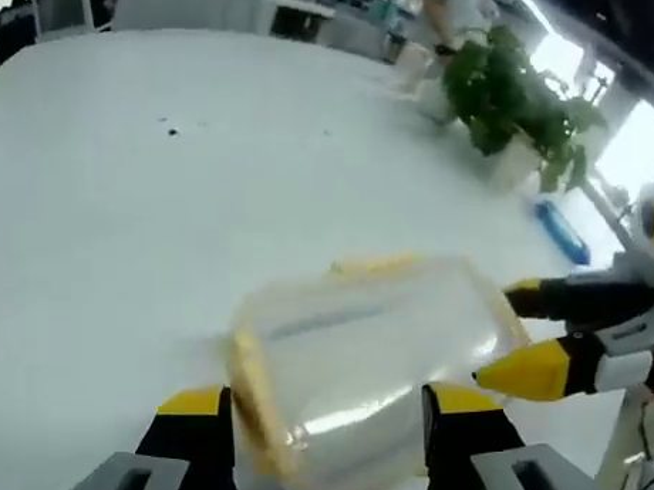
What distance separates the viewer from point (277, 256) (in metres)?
0.235

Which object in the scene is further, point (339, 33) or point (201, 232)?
point (339, 33)

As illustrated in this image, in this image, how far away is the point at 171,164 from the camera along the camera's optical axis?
25.8 centimetres

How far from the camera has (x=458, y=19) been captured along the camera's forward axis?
34.48 inches

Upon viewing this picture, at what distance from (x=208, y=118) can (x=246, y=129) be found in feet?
0.173

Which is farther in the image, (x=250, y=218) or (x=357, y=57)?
(x=357, y=57)

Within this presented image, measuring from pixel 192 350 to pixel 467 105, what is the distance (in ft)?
1.969

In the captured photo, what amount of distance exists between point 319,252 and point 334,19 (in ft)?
8.120

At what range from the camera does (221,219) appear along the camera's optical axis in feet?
0.777

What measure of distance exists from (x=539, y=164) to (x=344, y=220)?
0.429 metres

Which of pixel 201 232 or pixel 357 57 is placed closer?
pixel 201 232

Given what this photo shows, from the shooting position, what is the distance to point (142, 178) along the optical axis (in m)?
0.234

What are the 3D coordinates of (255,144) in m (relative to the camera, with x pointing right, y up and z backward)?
(-0.082, 0.115, -0.322)

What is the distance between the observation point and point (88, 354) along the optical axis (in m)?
0.131

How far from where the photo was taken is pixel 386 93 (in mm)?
659

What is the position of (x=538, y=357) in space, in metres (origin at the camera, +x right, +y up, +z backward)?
(0.102, -0.054, -0.111)

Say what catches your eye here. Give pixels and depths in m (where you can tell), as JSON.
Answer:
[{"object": "clear plastic food container", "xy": [364, 368]}, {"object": "big white table", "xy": [80, 233], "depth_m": 0.176}]

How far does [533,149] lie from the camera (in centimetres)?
43.7
